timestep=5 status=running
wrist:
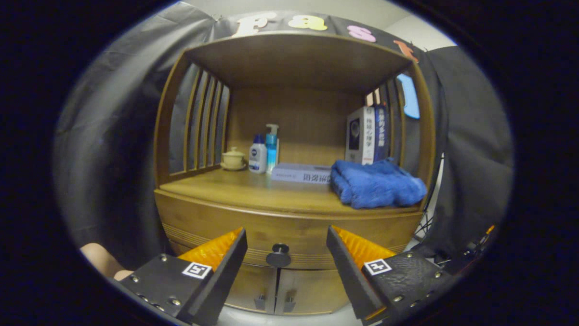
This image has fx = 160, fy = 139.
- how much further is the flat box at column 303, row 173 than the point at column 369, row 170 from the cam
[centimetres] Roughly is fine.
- approx. 14 centimeters
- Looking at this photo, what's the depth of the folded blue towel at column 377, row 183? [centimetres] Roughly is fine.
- approx. 22 centimeters
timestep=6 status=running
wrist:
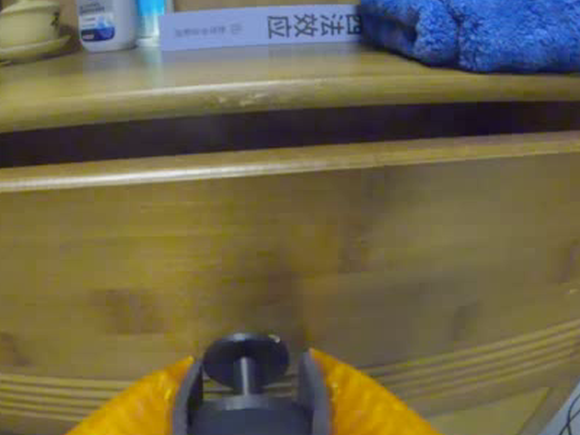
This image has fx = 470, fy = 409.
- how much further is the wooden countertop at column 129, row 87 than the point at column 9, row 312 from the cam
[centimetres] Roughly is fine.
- approx. 6 centimeters
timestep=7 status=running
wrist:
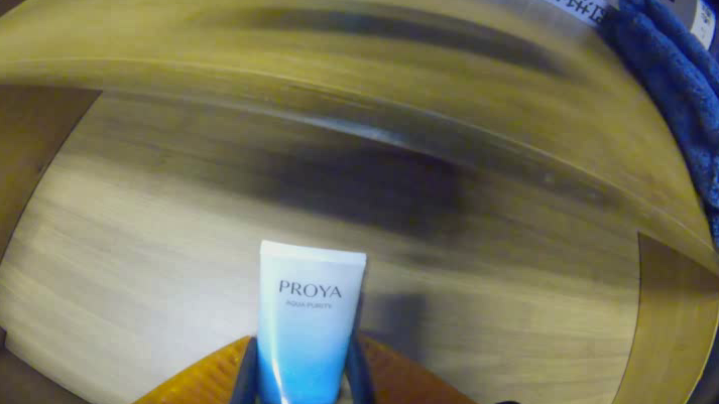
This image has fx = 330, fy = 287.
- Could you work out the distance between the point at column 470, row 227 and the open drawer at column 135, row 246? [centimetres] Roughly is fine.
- approx. 20 centimeters
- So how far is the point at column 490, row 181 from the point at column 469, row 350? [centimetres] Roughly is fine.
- approx. 12 centimeters
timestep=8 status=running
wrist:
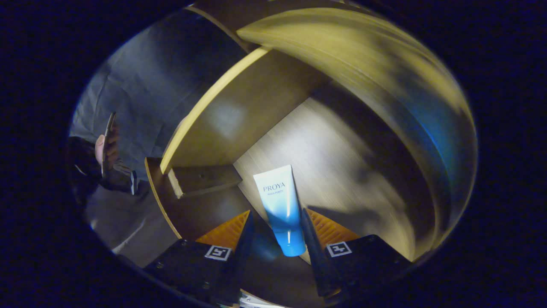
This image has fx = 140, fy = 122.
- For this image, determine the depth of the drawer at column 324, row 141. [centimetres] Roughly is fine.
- approx. 15 centimeters
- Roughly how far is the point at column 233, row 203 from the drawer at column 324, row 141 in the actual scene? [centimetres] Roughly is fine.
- approx. 14 centimeters
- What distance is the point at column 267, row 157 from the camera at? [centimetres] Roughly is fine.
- approx. 19 centimeters
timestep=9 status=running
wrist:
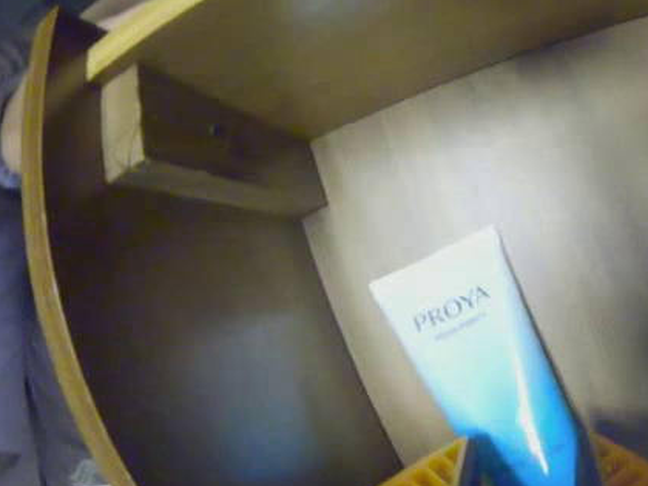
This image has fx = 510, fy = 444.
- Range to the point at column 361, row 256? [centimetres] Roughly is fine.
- approx. 20 centimeters
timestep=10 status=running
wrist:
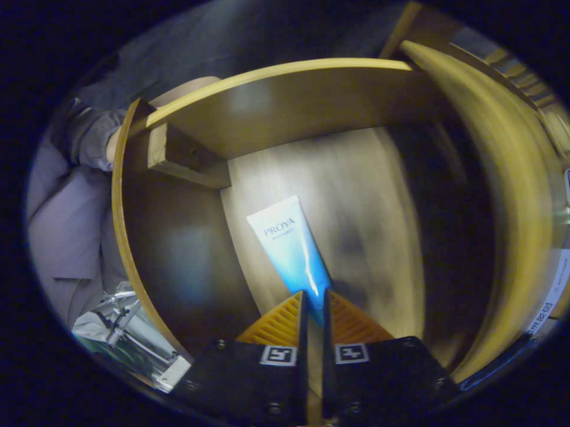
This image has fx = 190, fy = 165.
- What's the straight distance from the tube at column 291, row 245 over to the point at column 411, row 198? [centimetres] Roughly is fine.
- approx. 13 centimeters
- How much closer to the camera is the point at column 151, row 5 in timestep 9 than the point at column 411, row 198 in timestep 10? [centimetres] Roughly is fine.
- 5 centimeters
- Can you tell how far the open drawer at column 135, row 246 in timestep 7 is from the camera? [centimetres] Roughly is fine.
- approx. 16 centimeters
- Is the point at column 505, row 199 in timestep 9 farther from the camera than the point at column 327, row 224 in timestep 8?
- yes
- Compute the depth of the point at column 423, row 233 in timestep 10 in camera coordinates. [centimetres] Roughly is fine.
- approx. 15 centimeters
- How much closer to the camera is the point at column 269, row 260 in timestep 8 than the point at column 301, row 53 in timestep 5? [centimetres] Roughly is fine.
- 18 centimeters
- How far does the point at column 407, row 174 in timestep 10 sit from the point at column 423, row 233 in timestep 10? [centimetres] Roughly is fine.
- approx. 7 centimeters
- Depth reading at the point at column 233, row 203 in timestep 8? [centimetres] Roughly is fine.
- approx. 17 centimeters
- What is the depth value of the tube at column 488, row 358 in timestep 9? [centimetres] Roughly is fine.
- approx. 16 centimeters
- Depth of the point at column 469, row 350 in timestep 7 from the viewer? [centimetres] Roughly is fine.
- approx. 16 centimeters
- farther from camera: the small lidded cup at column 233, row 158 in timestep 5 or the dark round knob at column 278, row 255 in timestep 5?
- the small lidded cup
